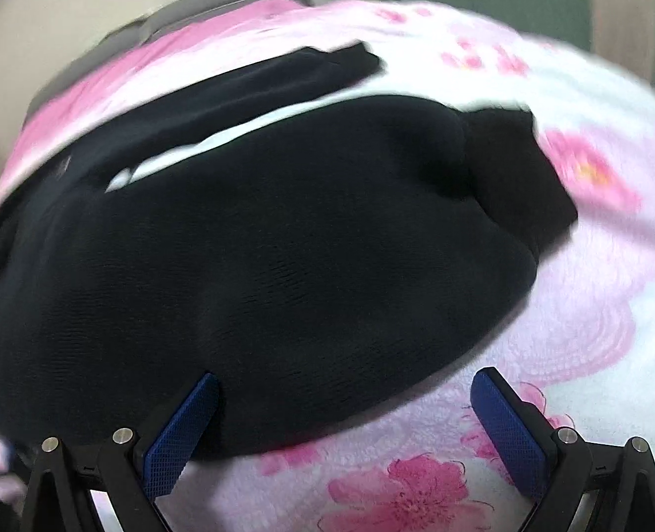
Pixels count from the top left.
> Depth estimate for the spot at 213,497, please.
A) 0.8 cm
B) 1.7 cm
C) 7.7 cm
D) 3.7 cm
C) 7.7 cm
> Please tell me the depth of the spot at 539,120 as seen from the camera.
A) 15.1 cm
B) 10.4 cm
A) 15.1 cm
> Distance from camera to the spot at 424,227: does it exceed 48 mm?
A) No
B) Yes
B) Yes
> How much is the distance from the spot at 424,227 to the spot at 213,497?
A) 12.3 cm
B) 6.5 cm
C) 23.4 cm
A) 12.3 cm
